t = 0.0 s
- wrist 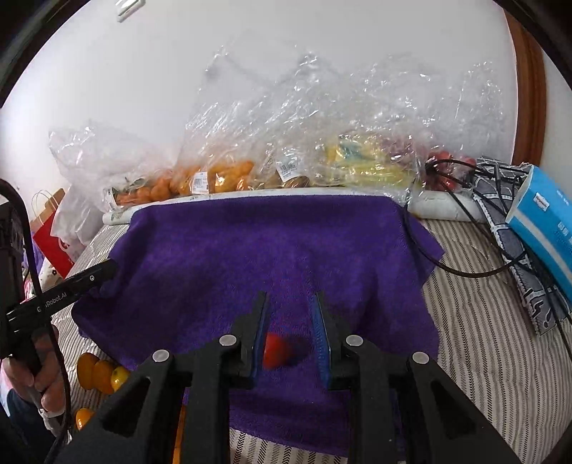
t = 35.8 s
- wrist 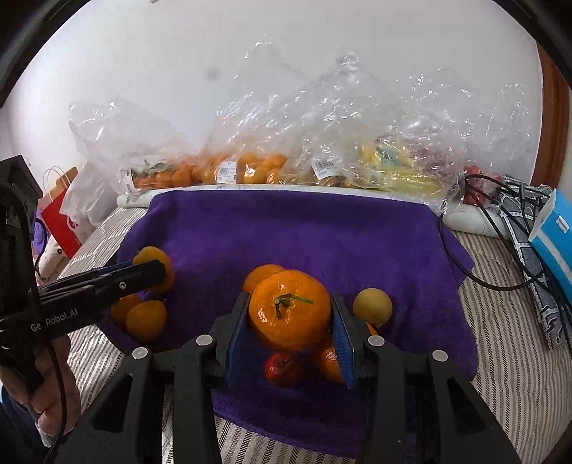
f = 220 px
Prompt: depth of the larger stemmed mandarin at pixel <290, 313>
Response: 10 centimeters

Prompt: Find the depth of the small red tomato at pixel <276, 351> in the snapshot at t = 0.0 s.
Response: 13 centimeters

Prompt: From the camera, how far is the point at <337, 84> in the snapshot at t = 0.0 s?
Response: 24 centimeters

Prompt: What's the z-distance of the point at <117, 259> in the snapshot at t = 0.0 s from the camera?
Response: 22 centimeters

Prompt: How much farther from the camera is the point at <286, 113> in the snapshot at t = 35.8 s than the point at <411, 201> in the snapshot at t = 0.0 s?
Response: 10 centimeters

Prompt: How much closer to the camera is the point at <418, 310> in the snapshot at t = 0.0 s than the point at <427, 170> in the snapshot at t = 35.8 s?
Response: 8 centimeters

